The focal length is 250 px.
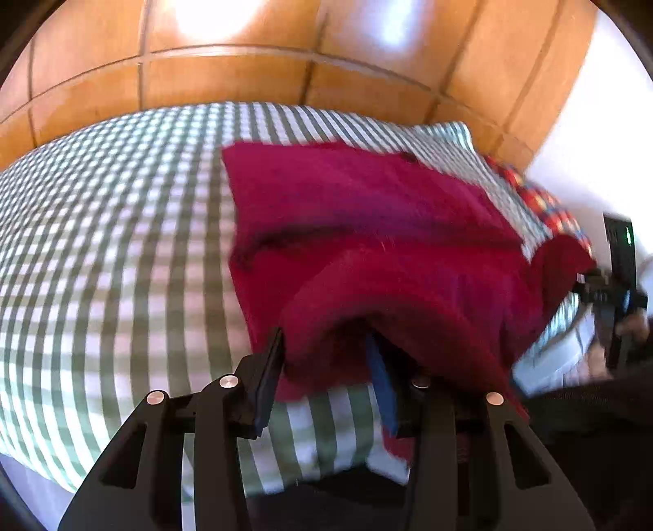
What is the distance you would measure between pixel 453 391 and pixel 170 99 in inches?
26.17

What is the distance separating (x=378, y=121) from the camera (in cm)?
53.6

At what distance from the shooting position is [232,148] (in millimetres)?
290

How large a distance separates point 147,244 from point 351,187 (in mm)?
213

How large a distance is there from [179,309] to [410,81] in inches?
28.37

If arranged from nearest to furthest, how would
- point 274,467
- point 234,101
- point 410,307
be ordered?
point 410,307 < point 274,467 < point 234,101

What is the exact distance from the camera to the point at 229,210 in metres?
0.239

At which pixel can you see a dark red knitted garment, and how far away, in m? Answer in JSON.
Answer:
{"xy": [367, 213], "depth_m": 0.239}

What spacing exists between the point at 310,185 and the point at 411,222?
0.368 feet

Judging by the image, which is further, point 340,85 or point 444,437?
point 340,85

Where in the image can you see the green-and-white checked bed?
(102, 245)

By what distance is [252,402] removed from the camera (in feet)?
0.226

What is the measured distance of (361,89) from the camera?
0.508 meters

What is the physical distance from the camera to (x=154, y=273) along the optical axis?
17.8cm

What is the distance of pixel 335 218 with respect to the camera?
228 millimetres

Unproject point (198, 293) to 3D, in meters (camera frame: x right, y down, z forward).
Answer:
(-0.102, 0.017, 0.181)

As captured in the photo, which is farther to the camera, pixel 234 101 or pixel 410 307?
pixel 234 101

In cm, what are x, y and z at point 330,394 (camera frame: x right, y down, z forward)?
(0.3, 8.5, 16.0)

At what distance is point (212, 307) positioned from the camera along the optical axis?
0.178 m
